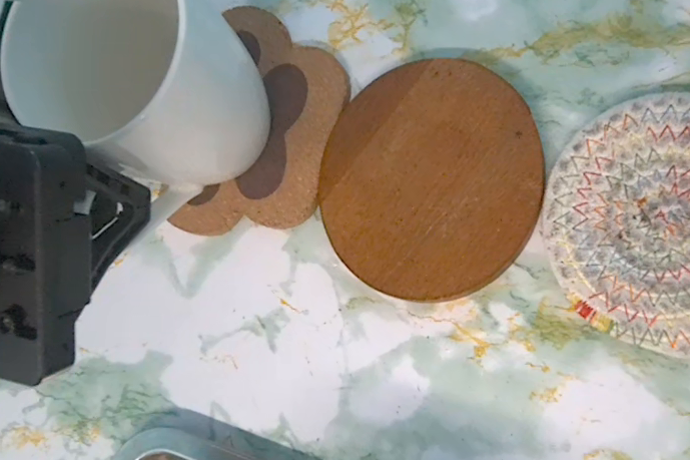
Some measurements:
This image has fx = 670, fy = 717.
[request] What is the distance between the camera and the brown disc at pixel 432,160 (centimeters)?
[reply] 31.8 cm, roughly.
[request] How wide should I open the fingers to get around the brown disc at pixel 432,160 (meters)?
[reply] Approximately 0.107 m.
